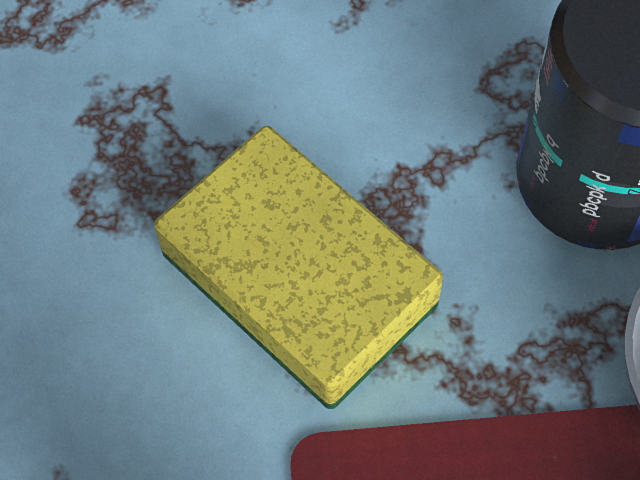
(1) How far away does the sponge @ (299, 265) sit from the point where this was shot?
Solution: 51.9 cm
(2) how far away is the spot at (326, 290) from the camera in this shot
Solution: 51.4 cm
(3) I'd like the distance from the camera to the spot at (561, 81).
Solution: 47.0 cm
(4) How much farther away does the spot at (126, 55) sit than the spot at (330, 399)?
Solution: 8.8 cm
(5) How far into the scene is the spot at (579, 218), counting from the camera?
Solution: 53.1 cm
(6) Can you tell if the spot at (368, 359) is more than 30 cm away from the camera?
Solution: Yes
